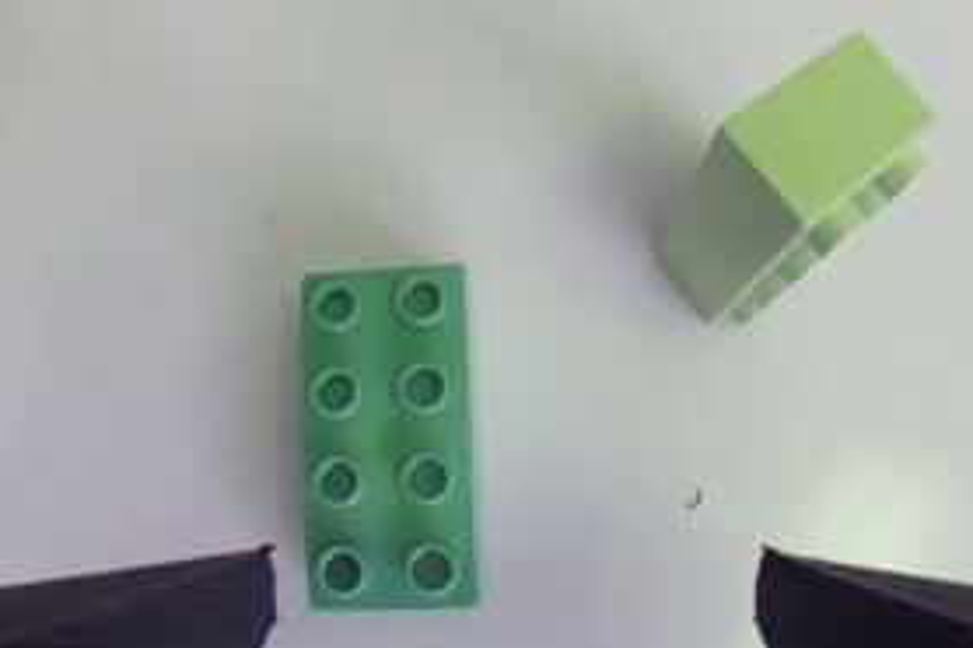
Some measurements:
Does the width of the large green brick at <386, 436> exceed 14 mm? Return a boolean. True
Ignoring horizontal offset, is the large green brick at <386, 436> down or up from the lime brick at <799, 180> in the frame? down
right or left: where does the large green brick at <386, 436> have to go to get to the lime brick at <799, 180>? right
